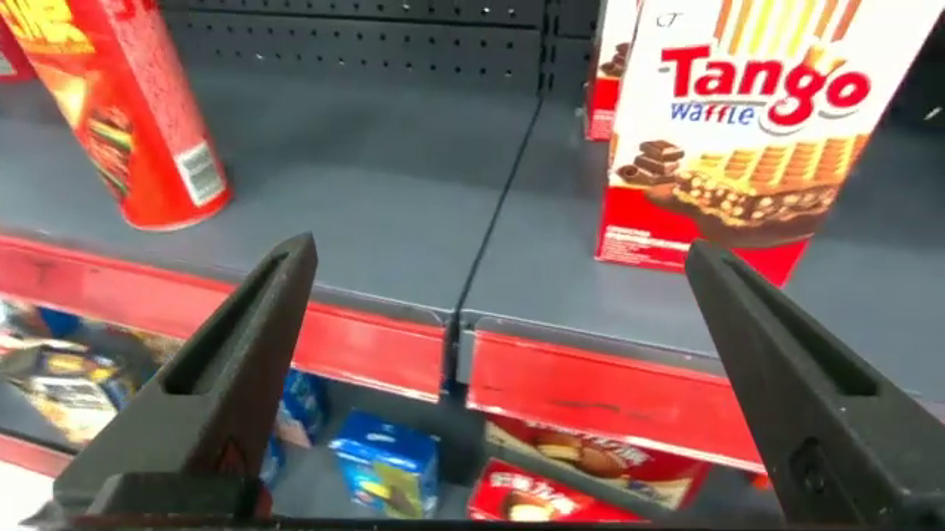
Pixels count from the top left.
Prompt: Panning a tight window horizontally from the barcode toward the red edge strip: is that a pan to the right or left?
Response: right

Prompt: To slide the cracker box at (772, 74) to the nearest side edge of the photo, which way should it move, left or right?
Response: right

Prompt: After applying np.flipud to the image, which would appear lower, the red edge strip or the barcode?
Response: the barcode

Prompt: Which side edge, right or left, could the cracker box at (772, 74) reach only after the longer sideways trip?
Response: left

Prompt: Which has fewer pixel columns between it and the image's right edge: the barcode or the red edge strip?
Response: the red edge strip

